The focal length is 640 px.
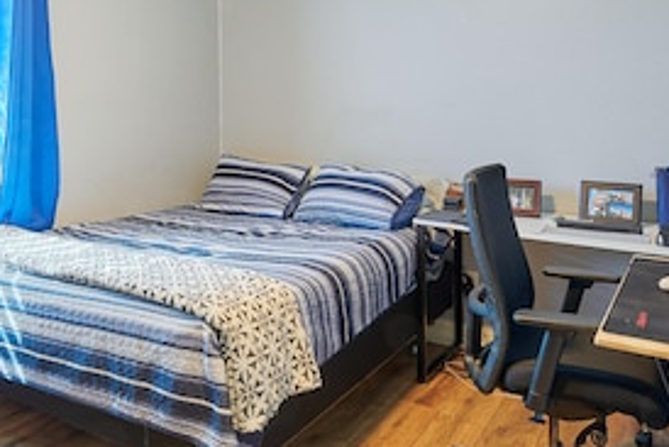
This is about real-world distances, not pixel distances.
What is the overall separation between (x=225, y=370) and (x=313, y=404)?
58 cm

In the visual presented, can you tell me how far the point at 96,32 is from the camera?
126 inches

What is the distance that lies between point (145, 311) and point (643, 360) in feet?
4.82

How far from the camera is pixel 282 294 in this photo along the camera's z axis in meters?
2.15

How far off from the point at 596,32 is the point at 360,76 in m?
1.24

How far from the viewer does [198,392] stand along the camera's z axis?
6.29 feet

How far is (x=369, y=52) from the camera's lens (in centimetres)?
369

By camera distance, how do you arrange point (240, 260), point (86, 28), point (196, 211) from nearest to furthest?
point (240, 260), point (86, 28), point (196, 211)

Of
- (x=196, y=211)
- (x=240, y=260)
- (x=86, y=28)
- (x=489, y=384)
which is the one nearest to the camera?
(x=489, y=384)

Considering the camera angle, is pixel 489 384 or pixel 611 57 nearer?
pixel 489 384

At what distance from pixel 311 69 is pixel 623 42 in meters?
1.67

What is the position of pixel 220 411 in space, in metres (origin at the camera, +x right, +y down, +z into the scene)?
(-0.33, 0.51, 1.87)

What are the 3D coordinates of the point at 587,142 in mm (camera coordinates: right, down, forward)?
(1188, -417, 3277)

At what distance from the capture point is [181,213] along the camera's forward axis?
144 inches

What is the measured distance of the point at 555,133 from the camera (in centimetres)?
333

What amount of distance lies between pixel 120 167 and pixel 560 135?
91.3 inches

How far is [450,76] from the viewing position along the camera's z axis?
3507 mm

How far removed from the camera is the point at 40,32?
9.07ft

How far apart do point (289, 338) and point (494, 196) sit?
793mm

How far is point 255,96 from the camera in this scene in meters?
4.09

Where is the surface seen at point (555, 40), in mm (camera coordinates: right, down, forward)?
(1068, -924, 3244)

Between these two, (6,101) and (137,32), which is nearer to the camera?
(6,101)

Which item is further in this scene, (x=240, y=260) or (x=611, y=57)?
(x=611, y=57)
